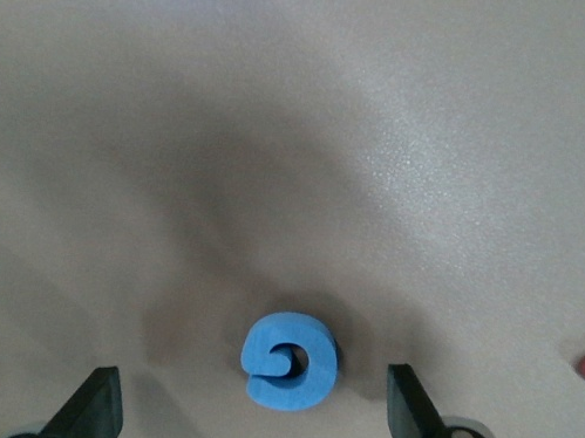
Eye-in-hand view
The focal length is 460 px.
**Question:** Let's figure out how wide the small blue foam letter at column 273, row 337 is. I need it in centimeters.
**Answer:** 3.0 centimeters

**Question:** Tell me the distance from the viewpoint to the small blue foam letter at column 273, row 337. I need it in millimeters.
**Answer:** 144 millimeters

